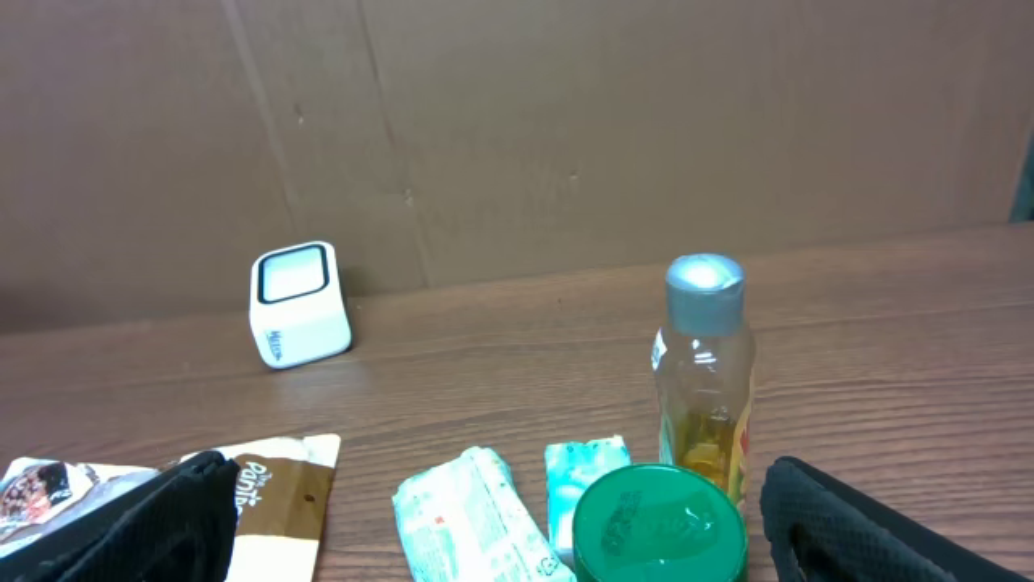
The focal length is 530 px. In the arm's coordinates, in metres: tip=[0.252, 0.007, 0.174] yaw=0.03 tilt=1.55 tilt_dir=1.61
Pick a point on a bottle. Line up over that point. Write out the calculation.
Bottle: pixel (705, 338)
Going straight down, the gripper lands: below the picture
Gap right in the picture ≈ 0.071 m
Gap up in the picture ≈ 0.114 m
Picture right, in the arm's axes = (cos(yaw), sin(yaw)) = (cos(0.03), sin(0.03)) = (1.000, 0.030)
Picture up, in the arm's axes = (-sin(yaw), cos(yaw)) = (-0.030, 1.000)
Move = gap right × picture right + gap up × picture up = 0.071 × (1.000, 0.030) + 0.114 × (-0.030, 1.000) = (0.068, 0.116) m
Goal = tip + move = (0.252, 0.007) + (0.068, 0.116) = (0.320, 0.123) m
Length of the move = √(0.068² + 0.116²) = 0.134 m
Lined up already (within 0.02 m)? 0.134 ≥ 0.02, so no
